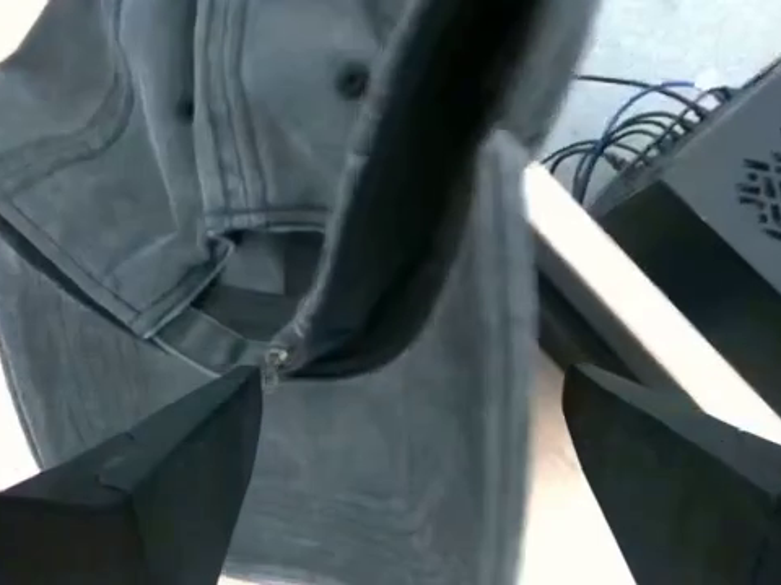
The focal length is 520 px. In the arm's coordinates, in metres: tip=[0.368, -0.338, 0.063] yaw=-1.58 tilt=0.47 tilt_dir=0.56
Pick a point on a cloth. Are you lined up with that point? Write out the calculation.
Cloth: at (140, 147)
Where the gripper would land: (439, 361)
Gap right in the picture ≈ -0.091 m
Gap up in the picture ≈ 0.066 m
Picture right, in the arm's axes = (cos(yaw), sin(yaw)) = (cos(-1.58), sin(-1.58)) = (-0.009, -1.000)
Picture up, in the arm's axes = (-sin(yaw), cos(yaw)) = (1.000, -0.009)
Move = gap right × picture right + gap up × picture up = -0.091 × (-0.009, -1.000) + 0.066 × (1.000, -0.009) = (0.067, 0.090) m
Target = tip + move = (0.368, -0.338) + (0.067, 0.090) = (0.435, -0.248) m
Length of the move = √(0.067² + 0.090²) = 0.112 m
Lined up (within 0.02 m)? 0.112 ≥ 0.02, so no
